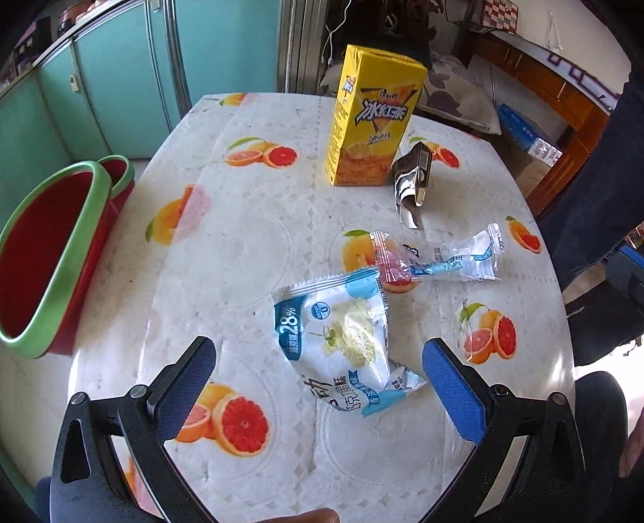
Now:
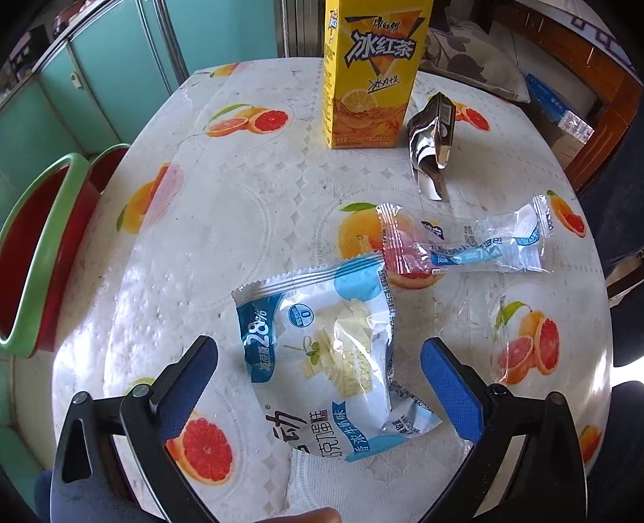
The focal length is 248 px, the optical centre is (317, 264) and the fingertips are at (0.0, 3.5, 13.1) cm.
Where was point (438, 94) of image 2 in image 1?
[419, 142]
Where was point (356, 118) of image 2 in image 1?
[356, 162]
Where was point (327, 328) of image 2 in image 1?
[339, 319]
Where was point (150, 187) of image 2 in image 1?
[177, 204]
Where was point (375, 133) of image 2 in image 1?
[368, 175]
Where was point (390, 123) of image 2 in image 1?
[381, 167]
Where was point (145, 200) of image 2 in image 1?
[173, 216]
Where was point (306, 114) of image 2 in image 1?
[311, 152]
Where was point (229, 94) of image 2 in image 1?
[242, 126]
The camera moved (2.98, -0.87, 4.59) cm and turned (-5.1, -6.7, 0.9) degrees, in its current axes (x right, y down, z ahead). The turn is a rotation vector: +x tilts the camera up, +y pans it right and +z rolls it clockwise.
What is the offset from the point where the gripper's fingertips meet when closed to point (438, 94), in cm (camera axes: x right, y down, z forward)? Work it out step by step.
Match in image 1: (419, 142)
Lens distortion: too large to triangulate
Depth by eye ≈ 14.3 cm
Right of the camera ≈ 9.5 cm
Down from the camera ≈ -13.4 cm
From the fingertips = (right, down, depth) − fingertips = (9.5, -13.4, 14.3) − (0.0, 3.5, 13.1) = (9.5, -16.9, 1.2) cm
Between the fingers? no
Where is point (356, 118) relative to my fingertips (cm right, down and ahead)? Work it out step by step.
Match in image 1: (356, 162)
Lens distortion: too large to triangulate
Depth by eye ≈ 14.9 cm
Right of the camera ≈ 2.8 cm
Down from the camera ≈ -10.2 cm
From the fingertips = (right, down, depth) − fingertips = (2.8, -10.2, 14.9) − (0.0, 3.5, 13.1) = (2.8, -13.7, 1.8) cm
Between the fingers? no
